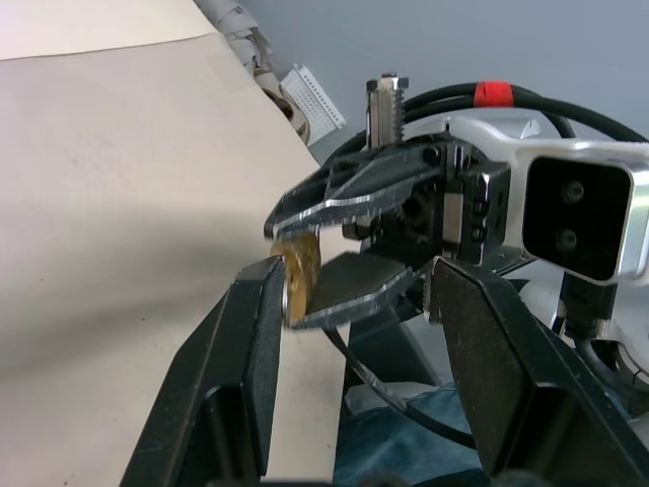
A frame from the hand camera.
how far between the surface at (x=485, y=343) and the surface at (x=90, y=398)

7.9 inches

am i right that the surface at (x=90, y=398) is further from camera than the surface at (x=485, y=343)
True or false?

True

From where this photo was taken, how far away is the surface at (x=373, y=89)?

6.3 inches

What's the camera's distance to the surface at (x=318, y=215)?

4.5 inches

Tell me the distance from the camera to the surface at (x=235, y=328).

2.7 inches

